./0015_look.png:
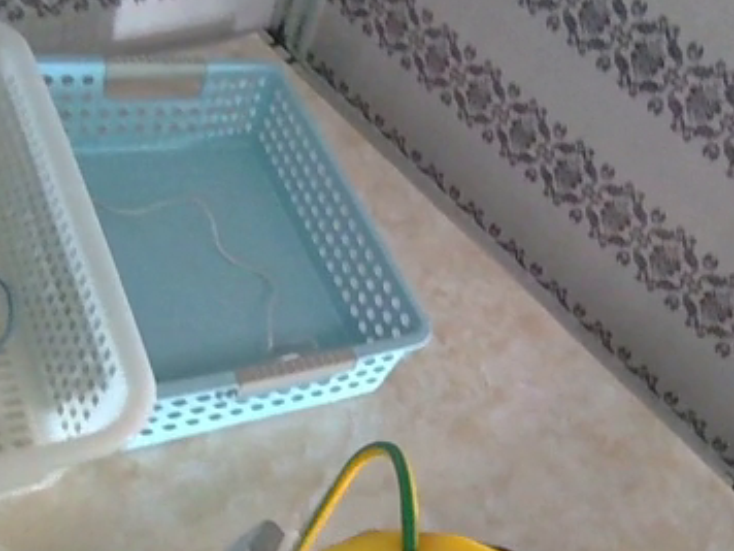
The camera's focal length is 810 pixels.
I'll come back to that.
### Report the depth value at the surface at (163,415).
Roughly 48.3 cm.

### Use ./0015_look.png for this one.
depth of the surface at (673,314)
Roughly 72.4 cm.

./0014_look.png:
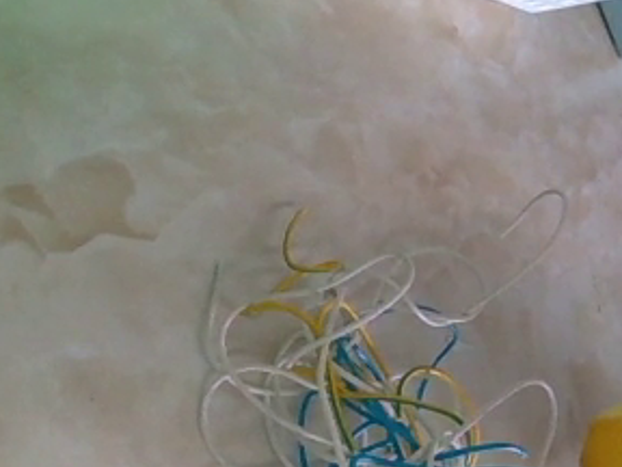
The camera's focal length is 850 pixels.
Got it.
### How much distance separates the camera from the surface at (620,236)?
Roughly 44.9 cm.

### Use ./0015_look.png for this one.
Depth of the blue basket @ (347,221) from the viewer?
Roughly 61.0 cm.

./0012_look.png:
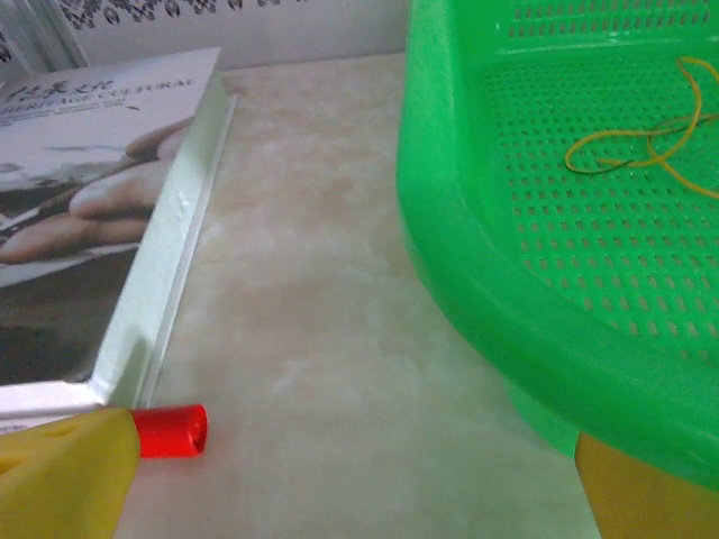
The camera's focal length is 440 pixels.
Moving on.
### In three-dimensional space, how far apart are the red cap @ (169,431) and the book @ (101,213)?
Roughly 10.8 cm.

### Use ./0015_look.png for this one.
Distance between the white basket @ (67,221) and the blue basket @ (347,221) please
Roughly 20.7 cm.

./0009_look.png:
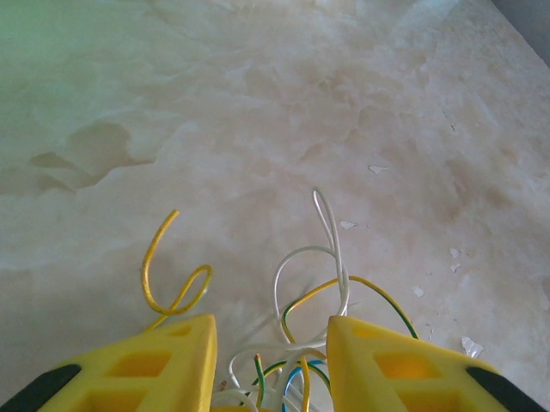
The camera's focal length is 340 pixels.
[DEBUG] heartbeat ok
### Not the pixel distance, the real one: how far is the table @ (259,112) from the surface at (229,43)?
Roughly 5.3 cm.

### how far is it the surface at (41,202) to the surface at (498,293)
Roughly 25.3 cm.

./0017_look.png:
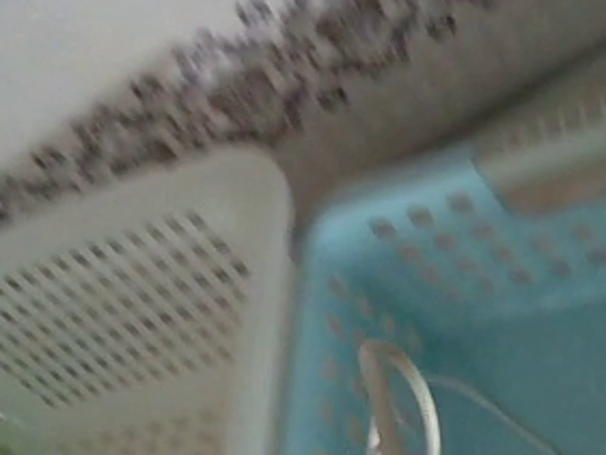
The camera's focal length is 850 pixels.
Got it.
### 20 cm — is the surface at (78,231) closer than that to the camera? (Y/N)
N.

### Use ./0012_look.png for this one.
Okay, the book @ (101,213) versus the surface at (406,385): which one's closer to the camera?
The surface at (406,385).

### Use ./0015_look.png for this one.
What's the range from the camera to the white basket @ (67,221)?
Roughly 48.1 cm.

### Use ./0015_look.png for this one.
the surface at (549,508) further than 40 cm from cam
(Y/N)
Y.

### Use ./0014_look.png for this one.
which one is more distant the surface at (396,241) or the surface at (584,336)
The surface at (584,336).

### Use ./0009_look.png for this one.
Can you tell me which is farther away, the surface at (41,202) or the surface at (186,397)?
The surface at (41,202).

